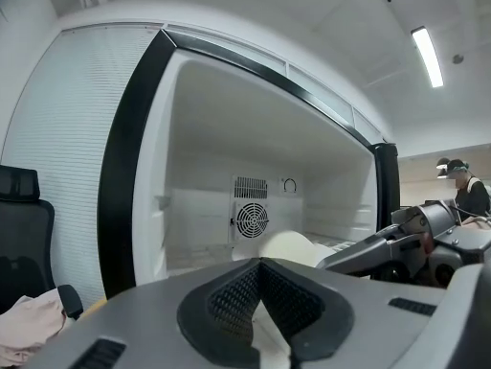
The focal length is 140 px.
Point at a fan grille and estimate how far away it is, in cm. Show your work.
Location: (252, 219)
Edges: (237, 215), (266, 225)
Apparent size = sqrt((266 - 237)^2 + (225 - 215)^2) = 31 px
Actual size ≈ 7.1 cm
Distance from the camera = focal length * actual size / apparent size = 140 * 7.1 / 31 = 32.1 cm
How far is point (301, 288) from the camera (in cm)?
6.6
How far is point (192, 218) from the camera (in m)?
0.257
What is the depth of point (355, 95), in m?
1.663
